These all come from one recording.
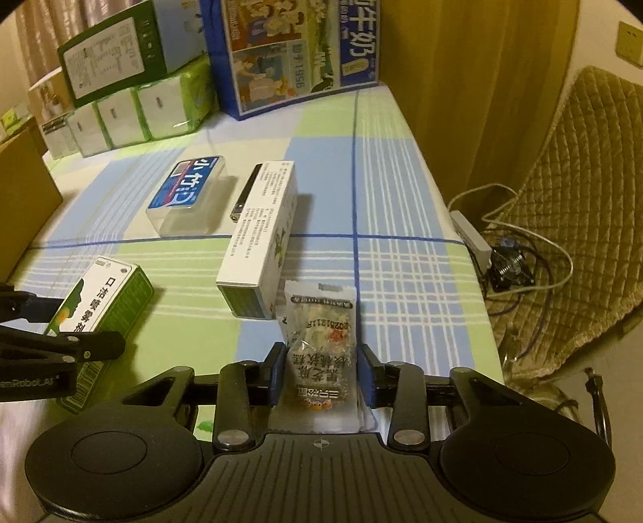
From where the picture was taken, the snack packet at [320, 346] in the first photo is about 13.9 cm away.
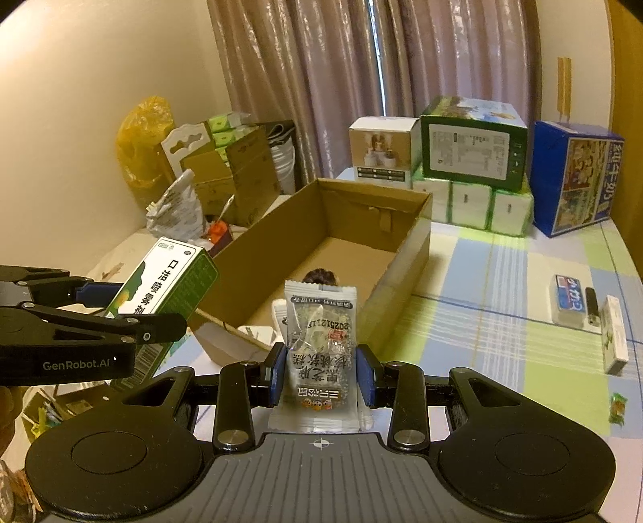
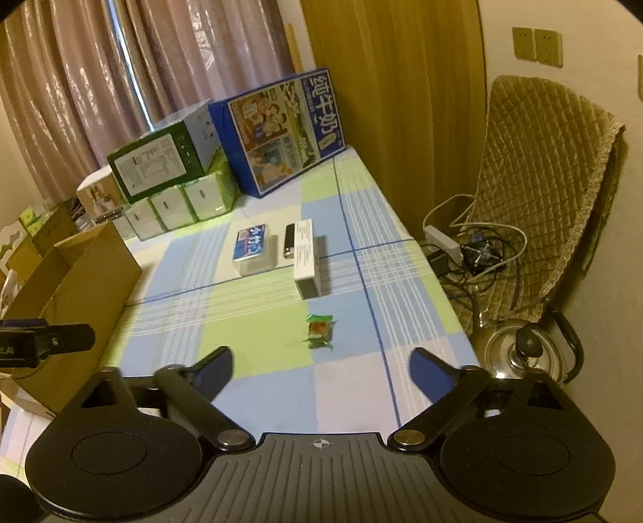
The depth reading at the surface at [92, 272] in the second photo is 129.0 cm.
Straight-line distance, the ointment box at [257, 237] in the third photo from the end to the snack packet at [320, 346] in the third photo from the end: 8.4 cm.
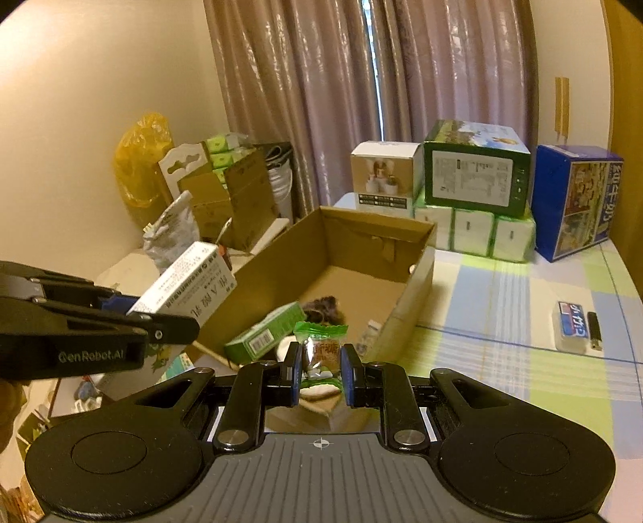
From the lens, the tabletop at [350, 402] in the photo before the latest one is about 27.7 cm away.
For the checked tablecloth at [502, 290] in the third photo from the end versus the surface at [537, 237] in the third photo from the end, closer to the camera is the checked tablecloth at [502, 290] in the third photo from the end.
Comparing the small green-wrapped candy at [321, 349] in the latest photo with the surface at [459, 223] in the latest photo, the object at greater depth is the surface at [459, 223] in the latest photo.
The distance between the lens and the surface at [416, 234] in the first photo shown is 23.8 cm.
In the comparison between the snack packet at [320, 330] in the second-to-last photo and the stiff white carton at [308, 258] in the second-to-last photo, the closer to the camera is the snack packet.
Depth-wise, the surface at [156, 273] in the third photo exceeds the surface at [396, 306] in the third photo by 16.7 cm.
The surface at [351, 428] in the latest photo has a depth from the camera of 27.8 cm.
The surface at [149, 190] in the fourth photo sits 132.6 cm from the camera.
